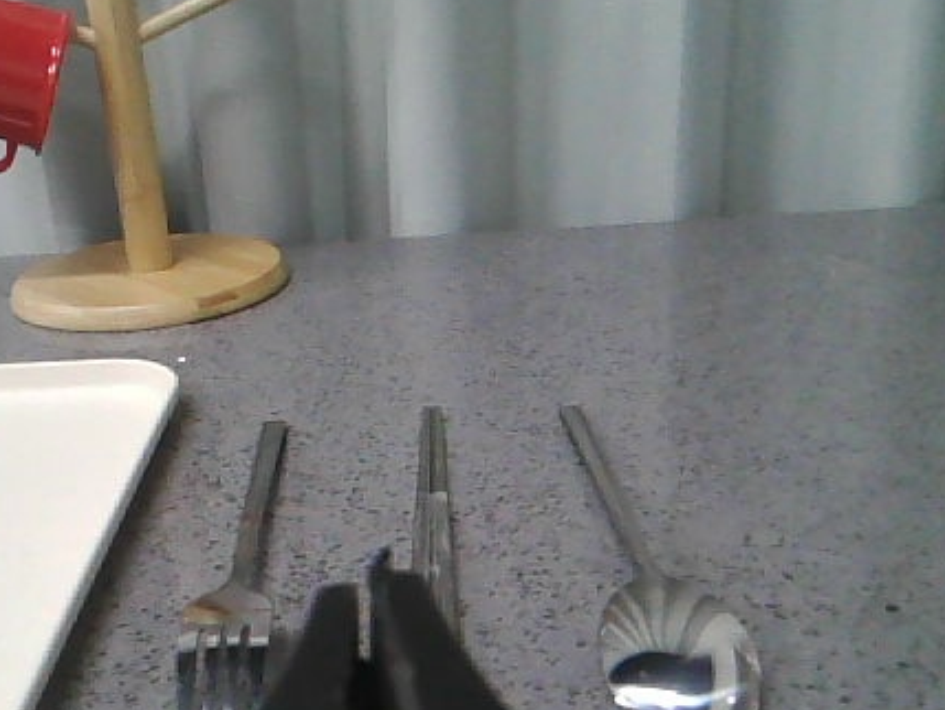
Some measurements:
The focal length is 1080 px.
* **lateral gap from the fingertips to the spoon (meters):** 0.07 right
* **gripper tip distance to the fork near [223, 631] (meters):** 0.16
* **forward reach from fingertips to the spoon (meters):** 0.12
